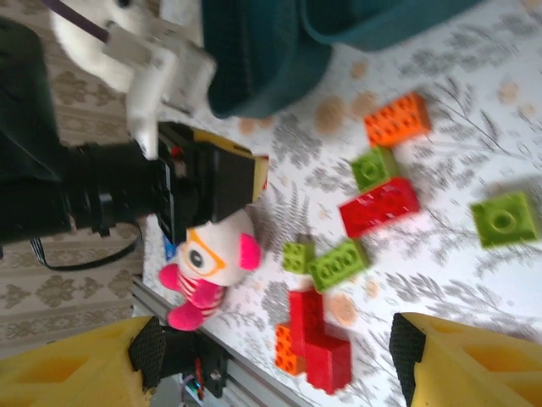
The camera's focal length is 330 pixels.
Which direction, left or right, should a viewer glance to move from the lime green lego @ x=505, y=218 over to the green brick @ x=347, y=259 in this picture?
left
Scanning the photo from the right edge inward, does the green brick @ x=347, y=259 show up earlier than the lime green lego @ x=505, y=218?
no
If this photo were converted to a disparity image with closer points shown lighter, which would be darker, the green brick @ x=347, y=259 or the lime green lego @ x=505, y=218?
the green brick
